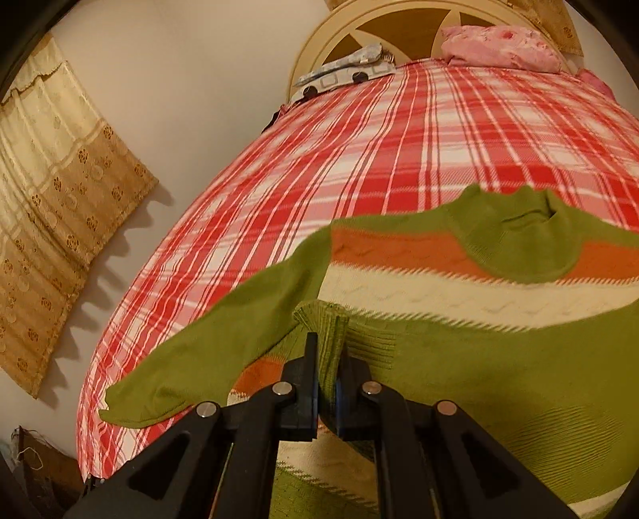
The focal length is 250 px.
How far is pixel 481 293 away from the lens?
0.14 m

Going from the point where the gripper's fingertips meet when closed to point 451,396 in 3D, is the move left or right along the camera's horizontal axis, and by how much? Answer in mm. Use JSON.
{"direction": "right", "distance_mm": 74}

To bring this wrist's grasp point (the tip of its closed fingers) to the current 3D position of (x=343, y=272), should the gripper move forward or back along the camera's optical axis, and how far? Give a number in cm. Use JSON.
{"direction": "forward", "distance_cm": 7.2}

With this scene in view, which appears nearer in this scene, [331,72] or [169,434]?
[169,434]

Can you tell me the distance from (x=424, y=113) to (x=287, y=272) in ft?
1.36

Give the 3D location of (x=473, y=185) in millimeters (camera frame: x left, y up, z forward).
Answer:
(-139, 81, 181)

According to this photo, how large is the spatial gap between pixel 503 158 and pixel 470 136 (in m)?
0.08

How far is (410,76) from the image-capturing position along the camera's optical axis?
659mm

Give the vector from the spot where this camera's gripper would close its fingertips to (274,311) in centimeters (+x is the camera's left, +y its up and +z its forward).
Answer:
(3.9, 0.6, 6.7)

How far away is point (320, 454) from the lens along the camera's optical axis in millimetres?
125

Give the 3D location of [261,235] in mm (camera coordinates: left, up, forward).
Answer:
(80, 51, 317)

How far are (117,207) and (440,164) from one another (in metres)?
1.49

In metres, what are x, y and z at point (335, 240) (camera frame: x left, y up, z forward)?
(-0.012, 0.030, 0.218)

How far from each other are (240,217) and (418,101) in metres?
0.47

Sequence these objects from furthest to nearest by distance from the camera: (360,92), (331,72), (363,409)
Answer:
(331,72)
(360,92)
(363,409)

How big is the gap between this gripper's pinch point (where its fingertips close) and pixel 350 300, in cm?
6.2

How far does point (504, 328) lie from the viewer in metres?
0.12

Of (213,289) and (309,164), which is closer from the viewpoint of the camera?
(213,289)

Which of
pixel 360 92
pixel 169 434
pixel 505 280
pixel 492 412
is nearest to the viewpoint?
pixel 169 434

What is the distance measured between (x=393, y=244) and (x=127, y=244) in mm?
1499

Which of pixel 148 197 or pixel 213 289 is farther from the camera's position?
pixel 148 197

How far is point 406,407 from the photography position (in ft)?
0.21

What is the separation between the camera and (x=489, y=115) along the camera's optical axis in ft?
0.91

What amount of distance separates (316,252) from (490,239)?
15.0 centimetres

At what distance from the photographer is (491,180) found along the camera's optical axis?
0.20 meters

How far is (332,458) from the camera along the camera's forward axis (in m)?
0.12

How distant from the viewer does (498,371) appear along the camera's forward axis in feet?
0.35
